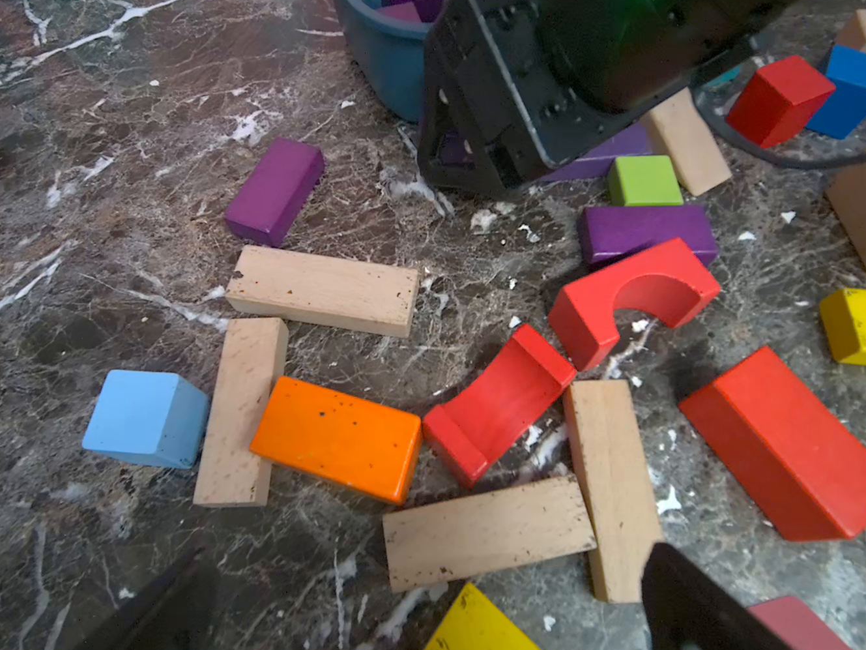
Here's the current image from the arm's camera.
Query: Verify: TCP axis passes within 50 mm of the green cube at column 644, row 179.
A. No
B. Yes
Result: A. No
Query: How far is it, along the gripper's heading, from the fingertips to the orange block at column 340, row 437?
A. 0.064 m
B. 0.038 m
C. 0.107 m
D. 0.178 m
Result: A. 0.064 m
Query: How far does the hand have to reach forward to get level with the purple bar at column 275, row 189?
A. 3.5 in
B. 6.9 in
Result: B. 6.9 in
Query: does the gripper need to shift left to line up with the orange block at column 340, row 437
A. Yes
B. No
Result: A. Yes
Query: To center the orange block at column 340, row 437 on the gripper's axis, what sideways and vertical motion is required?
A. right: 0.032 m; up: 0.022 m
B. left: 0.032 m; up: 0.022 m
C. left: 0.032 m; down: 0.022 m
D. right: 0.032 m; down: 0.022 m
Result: C. left: 0.032 m; down: 0.022 m
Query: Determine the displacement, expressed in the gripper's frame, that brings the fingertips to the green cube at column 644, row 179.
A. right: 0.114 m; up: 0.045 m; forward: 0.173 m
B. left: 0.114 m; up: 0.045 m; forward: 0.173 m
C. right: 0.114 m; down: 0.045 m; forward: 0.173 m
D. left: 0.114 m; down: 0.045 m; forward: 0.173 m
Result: A. right: 0.114 m; up: 0.045 m; forward: 0.173 m
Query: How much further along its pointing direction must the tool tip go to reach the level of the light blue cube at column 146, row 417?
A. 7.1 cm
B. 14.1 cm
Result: A. 7.1 cm
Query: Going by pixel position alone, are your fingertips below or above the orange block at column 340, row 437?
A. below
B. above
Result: A. below
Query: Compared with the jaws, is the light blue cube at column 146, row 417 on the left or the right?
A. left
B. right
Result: A. left
